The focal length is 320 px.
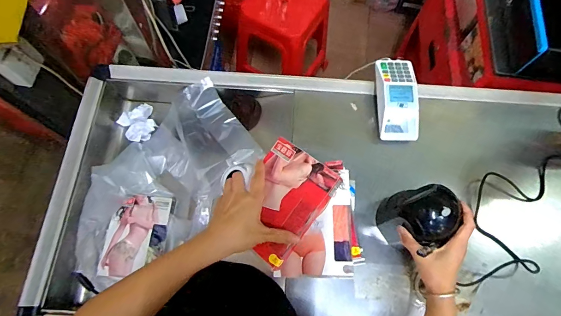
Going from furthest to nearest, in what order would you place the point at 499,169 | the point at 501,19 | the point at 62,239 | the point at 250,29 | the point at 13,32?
the point at 250,29 > the point at 501,19 > the point at 499,169 > the point at 62,239 > the point at 13,32

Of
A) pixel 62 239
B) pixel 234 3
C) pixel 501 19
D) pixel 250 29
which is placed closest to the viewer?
pixel 62 239

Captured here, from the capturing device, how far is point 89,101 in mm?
662

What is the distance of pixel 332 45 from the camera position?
1540 mm

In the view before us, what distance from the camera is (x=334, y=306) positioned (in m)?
0.57

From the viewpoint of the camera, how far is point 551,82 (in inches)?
29.44

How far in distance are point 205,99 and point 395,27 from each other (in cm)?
141.8

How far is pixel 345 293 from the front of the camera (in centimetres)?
57.2

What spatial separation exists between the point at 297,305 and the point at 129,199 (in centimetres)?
39.3

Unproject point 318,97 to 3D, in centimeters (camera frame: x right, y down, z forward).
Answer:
(8.6, -13.7, 71.7)

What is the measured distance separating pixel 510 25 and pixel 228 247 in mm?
855

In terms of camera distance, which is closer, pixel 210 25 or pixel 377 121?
pixel 377 121

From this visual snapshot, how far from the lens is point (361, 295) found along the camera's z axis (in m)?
0.57

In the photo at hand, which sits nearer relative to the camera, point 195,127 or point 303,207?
point 303,207

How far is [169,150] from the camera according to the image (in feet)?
2.34

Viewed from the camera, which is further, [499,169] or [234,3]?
[234,3]

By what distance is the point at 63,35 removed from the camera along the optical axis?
32.80 inches

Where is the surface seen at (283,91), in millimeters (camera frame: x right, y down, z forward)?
(7, -149, 713)

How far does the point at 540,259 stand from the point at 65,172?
0.92 metres

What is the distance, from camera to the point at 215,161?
674mm

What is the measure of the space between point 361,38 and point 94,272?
1.47 metres

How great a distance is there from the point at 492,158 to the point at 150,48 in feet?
2.54

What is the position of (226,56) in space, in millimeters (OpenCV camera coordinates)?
(-256, -484, 1514)
